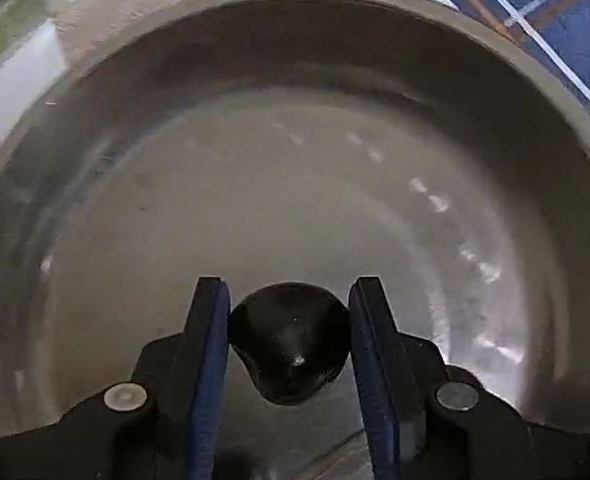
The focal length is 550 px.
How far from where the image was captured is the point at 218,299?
11.4cm

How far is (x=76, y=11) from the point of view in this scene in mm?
234

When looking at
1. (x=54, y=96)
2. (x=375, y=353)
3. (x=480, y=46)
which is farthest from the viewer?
(x=54, y=96)

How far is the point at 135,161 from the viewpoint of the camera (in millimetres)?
203

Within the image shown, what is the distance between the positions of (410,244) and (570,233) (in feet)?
0.17

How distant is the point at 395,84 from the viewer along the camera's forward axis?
0.596 feet

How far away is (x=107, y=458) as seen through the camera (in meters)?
0.07

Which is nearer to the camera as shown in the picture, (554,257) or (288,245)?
(554,257)

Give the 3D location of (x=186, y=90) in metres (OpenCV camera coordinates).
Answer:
(-0.041, -0.055, 0.197)

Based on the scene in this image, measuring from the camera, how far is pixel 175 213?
197mm

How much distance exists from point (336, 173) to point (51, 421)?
5.48 inches

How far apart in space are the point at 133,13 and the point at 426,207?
15.5cm

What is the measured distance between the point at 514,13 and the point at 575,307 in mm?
113

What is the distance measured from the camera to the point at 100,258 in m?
0.20

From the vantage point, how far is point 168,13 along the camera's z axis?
7.12 inches

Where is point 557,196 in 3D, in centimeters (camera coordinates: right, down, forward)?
(8.1, -1.1, 15.6)

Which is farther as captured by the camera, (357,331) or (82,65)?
(82,65)

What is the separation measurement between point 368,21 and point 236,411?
0.14 m

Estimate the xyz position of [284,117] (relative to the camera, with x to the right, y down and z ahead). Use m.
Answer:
(-0.004, -0.044, 0.196)

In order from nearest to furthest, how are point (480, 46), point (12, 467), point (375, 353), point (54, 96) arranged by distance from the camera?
point (12, 467) < point (375, 353) < point (480, 46) < point (54, 96)

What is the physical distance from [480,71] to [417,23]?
0.084 feet

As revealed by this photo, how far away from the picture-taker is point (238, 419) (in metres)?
0.18

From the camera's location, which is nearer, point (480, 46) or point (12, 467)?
point (12, 467)
